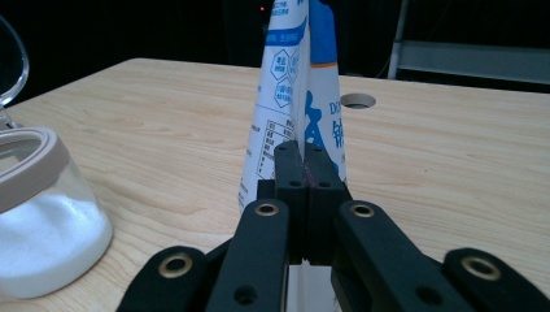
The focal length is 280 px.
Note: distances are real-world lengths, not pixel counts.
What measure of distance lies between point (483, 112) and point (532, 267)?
218mm

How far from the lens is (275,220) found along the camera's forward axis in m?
0.069

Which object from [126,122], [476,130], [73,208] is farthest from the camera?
[126,122]

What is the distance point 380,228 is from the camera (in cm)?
6.5

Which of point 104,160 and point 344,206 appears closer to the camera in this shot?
point 344,206

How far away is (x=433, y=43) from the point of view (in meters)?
1.345

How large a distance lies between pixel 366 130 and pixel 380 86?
0.132 metres

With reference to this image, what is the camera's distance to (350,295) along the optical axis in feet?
0.221

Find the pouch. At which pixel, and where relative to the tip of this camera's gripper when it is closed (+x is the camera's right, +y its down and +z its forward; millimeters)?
(295, 91), offset (-1, -32, -1)

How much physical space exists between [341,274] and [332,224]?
0.013m

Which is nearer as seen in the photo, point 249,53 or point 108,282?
point 108,282

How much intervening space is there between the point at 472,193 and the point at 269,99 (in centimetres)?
21.1

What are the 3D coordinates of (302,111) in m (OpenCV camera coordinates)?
(0.011, -0.017, 0.108)

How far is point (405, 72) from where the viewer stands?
4.852 feet

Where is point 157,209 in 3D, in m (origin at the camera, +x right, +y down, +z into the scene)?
(-0.105, 0.049, 0.253)

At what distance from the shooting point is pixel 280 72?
0.373ft

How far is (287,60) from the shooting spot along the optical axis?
11.0 centimetres

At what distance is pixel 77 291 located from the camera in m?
0.195
